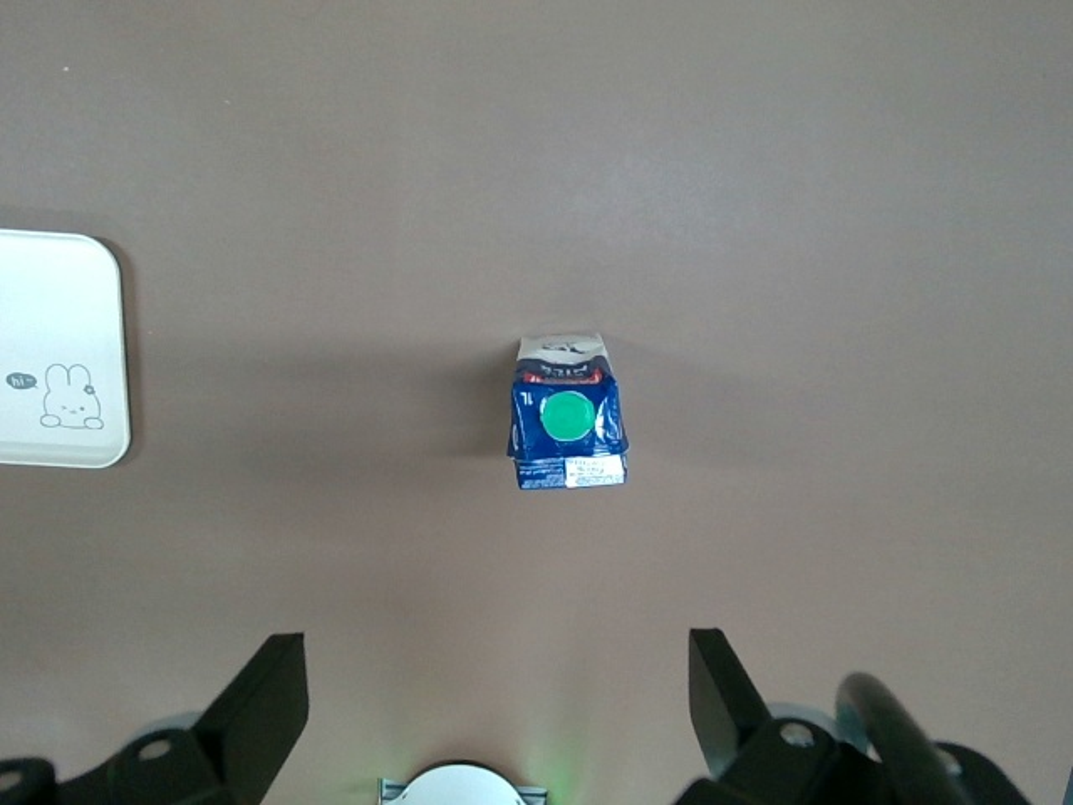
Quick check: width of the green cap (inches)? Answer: around 1.4 inches
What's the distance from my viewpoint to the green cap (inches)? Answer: around 16.5 inches
